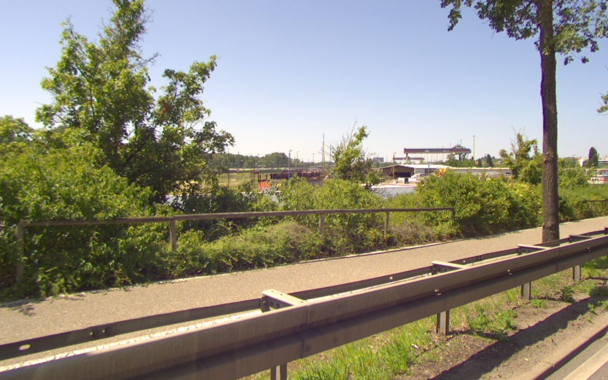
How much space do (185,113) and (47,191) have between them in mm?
3445

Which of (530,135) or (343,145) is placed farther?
(530,135)

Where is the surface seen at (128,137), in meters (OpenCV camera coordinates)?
(-3.94, -1.13, 9.98)

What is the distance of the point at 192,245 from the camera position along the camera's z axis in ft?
21.7

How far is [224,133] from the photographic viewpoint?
920cm

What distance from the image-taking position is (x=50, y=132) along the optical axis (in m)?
9.18

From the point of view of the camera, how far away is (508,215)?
13636 mm

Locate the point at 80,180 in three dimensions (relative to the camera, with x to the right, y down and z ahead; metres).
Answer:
(-3.08, -0.12, 6.10)

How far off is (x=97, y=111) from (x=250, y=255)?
3.86 metres

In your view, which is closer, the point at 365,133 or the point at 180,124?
the point at 180,124

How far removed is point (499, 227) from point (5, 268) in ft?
41.2

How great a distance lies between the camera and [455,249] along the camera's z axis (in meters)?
9.67

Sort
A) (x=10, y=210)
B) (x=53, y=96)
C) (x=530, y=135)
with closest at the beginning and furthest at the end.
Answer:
(x=10, y=210), (x=53, y=96), (x=530, y=135)

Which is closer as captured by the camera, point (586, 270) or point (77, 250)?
point (77, 250)

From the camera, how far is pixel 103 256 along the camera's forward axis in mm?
5646

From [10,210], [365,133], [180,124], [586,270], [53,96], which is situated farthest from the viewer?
[365,133]

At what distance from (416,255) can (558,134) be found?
3197 mm

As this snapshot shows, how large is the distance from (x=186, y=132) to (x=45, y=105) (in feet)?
9.21

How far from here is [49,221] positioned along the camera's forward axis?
17.5 feet

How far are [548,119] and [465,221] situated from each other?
529 cm

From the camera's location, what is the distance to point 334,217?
8.95 meters

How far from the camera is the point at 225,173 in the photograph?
33.8ft

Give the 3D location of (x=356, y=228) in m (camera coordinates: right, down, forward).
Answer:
(1.08, 0.76, 9.30)
